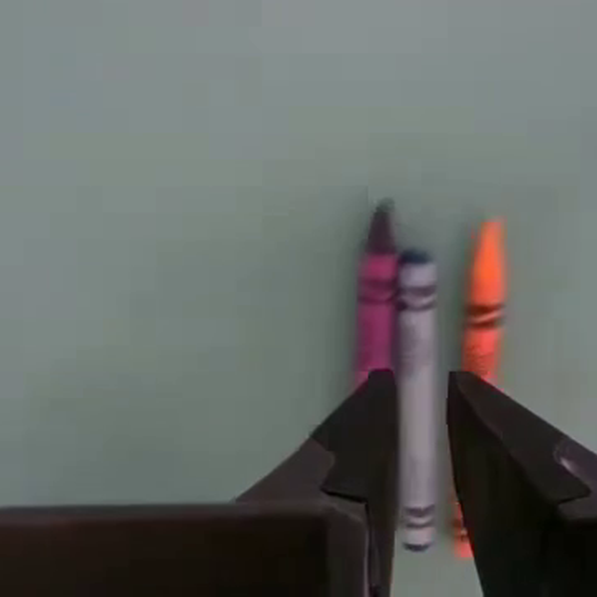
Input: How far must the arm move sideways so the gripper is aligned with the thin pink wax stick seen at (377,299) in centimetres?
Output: Left: 0.9cm.
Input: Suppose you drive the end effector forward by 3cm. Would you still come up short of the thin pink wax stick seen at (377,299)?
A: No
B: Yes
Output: B
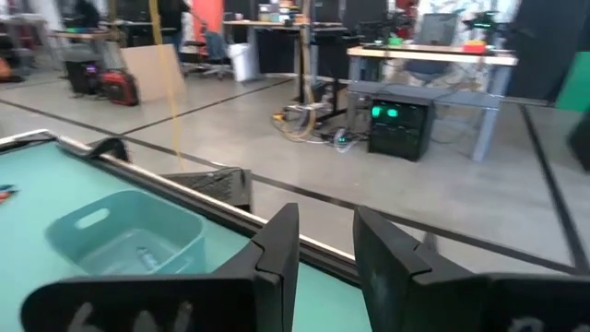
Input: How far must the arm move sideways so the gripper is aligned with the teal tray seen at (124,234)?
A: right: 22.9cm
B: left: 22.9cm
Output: B
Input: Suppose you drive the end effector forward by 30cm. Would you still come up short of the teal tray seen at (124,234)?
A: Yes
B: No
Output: B
